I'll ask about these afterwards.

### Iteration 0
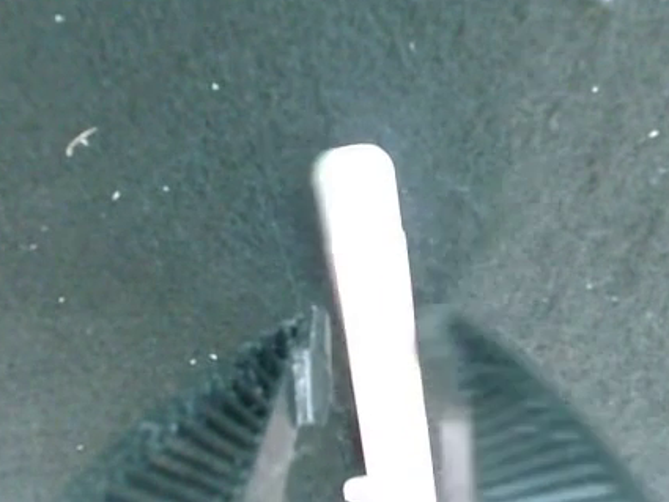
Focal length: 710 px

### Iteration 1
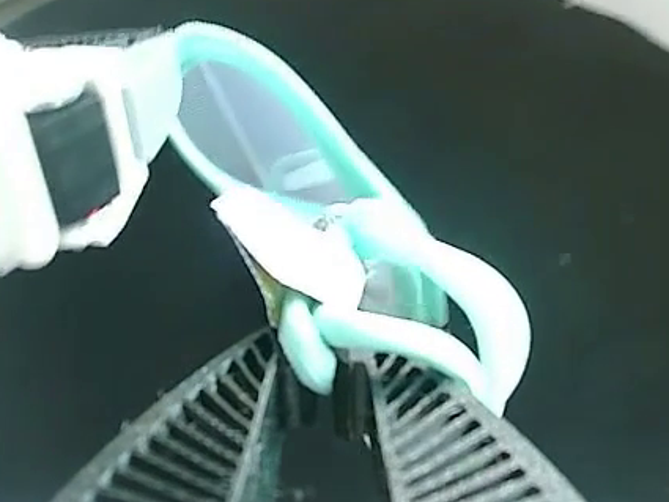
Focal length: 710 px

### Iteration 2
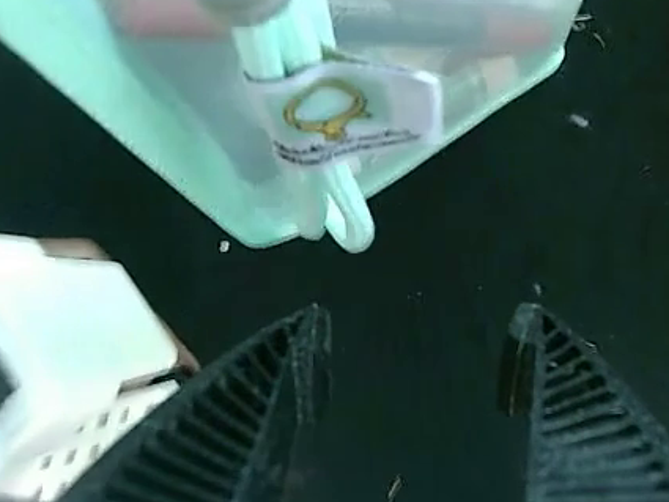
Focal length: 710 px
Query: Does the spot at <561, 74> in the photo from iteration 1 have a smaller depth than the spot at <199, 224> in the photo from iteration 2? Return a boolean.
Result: False
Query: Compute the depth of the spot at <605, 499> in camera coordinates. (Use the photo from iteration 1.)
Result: About 36.9 centimeters
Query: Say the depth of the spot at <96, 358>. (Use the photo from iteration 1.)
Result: About 45.8 centimeters
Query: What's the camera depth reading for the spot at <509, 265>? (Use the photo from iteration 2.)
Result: About 25.7 centimeters
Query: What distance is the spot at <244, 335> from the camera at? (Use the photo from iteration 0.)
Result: About 15.2 centimeters
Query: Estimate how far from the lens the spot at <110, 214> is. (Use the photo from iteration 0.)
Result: About 14.6 centimeters
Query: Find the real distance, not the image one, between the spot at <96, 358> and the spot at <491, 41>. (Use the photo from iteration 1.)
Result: About 39.4 centimeters
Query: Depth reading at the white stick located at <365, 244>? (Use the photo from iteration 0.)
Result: About 13.7 centimeters
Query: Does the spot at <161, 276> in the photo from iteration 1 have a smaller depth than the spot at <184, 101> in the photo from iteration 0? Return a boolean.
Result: False
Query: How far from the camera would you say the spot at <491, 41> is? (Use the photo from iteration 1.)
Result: About 59.0 centimeters
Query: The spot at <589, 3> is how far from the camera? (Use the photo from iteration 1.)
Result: About 58.7 centimeters
